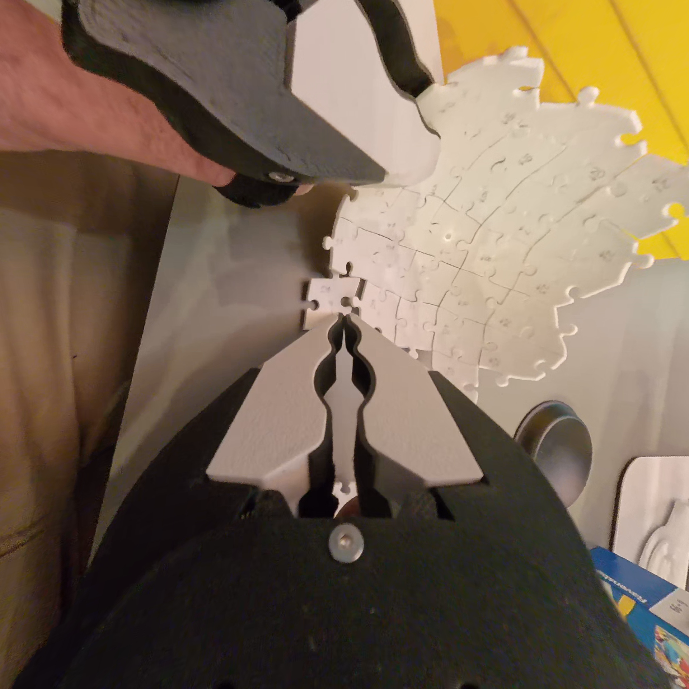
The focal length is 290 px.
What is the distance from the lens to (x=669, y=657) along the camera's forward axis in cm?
19.1

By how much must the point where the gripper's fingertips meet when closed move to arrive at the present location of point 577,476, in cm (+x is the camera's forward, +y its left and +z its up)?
(7.2, -18.1, -11.7)

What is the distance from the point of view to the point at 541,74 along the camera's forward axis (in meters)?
0.09

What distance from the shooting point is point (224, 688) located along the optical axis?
0.124ft

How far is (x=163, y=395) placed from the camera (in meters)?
0.12

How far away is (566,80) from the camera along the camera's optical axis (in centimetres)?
14.0

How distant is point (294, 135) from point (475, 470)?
84 mm

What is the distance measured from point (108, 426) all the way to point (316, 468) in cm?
13.6

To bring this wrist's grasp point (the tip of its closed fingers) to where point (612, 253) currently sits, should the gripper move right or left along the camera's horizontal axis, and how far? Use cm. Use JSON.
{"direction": "right", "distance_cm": 11.1}

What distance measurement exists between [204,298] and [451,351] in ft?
0.42

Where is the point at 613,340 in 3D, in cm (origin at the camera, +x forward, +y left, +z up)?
(25.8, -24.0, 0.4)

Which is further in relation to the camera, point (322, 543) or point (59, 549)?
point (59, 549)

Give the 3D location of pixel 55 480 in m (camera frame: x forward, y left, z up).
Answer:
(0.131, 0.131, -0.062)

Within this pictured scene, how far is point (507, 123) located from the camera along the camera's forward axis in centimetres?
10.6

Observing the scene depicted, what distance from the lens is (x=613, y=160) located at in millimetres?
104

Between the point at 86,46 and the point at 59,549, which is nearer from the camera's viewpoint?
the point at 86,46

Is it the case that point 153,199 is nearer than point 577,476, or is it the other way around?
point 153,199

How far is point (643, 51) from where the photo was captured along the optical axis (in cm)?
11.8

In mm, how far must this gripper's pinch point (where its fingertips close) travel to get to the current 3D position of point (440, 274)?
59

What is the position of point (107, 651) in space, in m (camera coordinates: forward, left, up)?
(0.038, 0.031, -0.041)

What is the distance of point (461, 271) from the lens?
0.517ft

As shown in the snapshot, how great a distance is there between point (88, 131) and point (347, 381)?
0.425 feet

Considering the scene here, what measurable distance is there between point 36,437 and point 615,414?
40.5 centimetres

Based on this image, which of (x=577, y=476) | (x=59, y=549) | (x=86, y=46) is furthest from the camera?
(x=577, y=476)

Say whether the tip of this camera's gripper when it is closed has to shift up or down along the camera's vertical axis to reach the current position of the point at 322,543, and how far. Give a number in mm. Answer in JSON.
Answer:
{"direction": "down", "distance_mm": 49}

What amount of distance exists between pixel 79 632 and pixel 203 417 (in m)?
0.04

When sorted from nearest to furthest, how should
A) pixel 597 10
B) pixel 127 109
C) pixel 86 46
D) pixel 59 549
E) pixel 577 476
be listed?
1. pixel 86 46
2. pixel 127 109
3. pixel 597 10
4. pixel 59 549
5. pixel 577 476
